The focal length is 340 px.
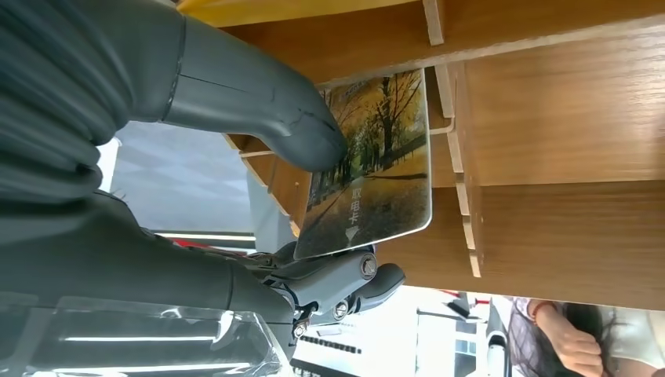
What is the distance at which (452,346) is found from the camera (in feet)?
16.184

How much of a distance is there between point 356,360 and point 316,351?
0.588 m

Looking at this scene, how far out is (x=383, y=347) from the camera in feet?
16.219

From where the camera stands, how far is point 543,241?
21.2 cm

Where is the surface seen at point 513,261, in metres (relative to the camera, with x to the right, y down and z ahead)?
(0.116, 0.044, 0.215)

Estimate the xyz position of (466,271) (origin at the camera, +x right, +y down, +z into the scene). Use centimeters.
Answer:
(9.0, 5.3, 22.5)

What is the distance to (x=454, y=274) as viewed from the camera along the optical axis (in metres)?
0.228

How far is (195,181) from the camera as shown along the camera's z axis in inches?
131.42

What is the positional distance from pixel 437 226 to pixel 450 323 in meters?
5.450

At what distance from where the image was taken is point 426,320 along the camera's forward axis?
524.2 centimetres

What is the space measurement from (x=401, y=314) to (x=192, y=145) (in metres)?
4.064

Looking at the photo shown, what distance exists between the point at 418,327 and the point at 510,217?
558.1 centimetres

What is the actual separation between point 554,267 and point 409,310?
5509 mm

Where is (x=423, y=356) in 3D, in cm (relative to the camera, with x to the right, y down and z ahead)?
(139.1, 248.9, 511.3)

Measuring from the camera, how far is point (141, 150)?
276.0cm

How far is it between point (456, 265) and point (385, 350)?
5273 millimetres

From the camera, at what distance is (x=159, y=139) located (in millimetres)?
2562

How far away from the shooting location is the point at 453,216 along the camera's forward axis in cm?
24.2
